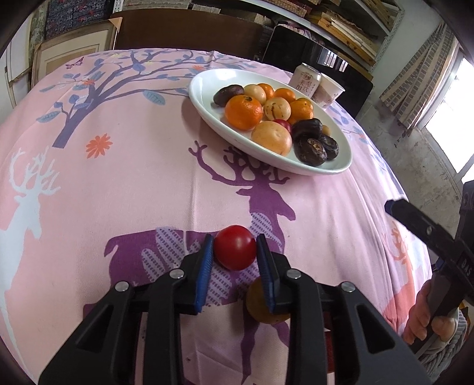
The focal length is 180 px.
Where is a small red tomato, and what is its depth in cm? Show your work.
Location: (235, 247)
Edge pixels: (234, 224), (234, 271)
Span in the image = 271 − 224 = 47 px
Real span ≈ 3.1 cm
Distance = focal length × real span / span in the image = 180 × 3.1 / 47 = 11.9 cm
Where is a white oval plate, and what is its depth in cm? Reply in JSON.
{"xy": [207, 89], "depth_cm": 23.0}
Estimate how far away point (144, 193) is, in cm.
13.6
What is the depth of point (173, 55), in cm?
32.4
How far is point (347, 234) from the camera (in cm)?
18.3
